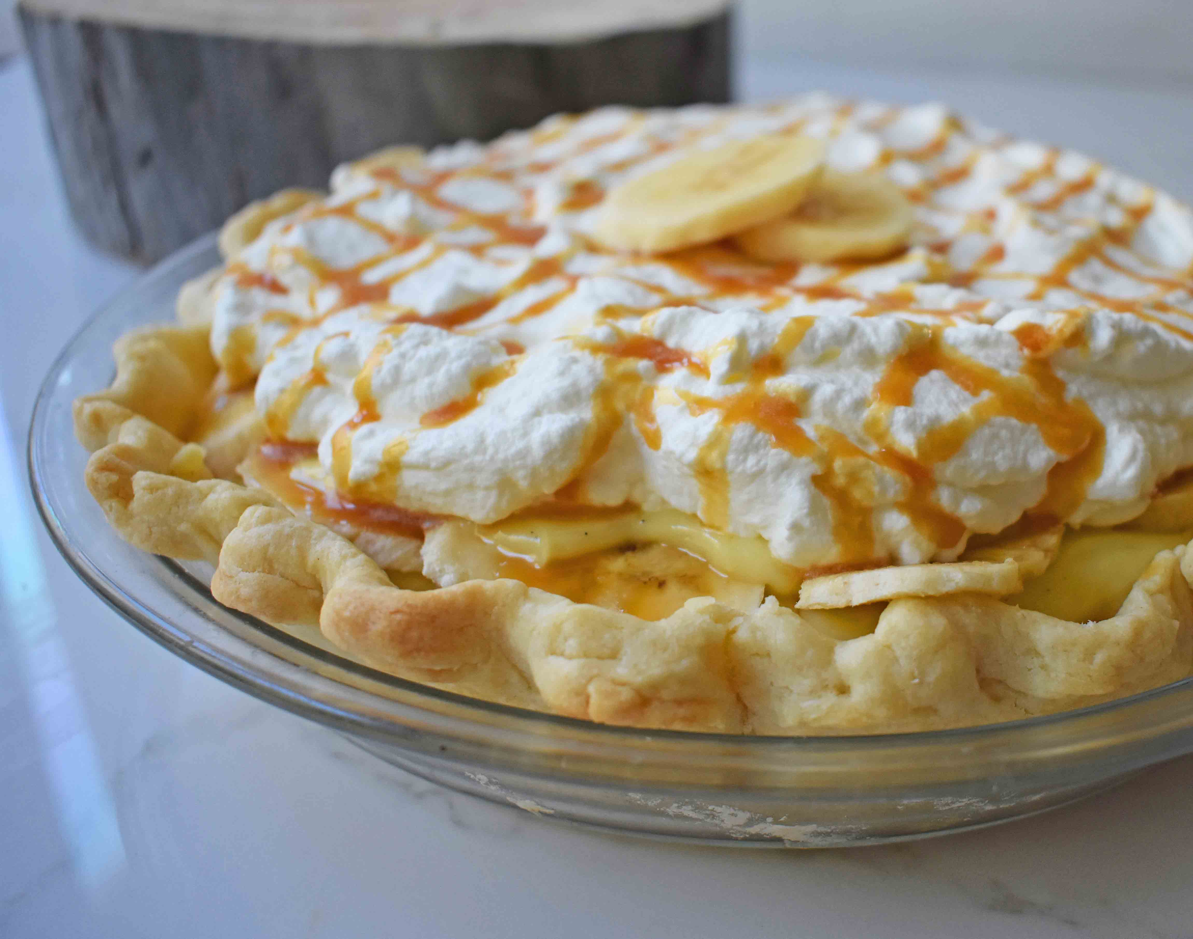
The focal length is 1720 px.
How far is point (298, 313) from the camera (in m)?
0.28
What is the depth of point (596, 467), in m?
0.24
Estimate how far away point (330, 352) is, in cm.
25.6
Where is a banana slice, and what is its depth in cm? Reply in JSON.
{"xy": [711, 195], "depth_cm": 28.4}
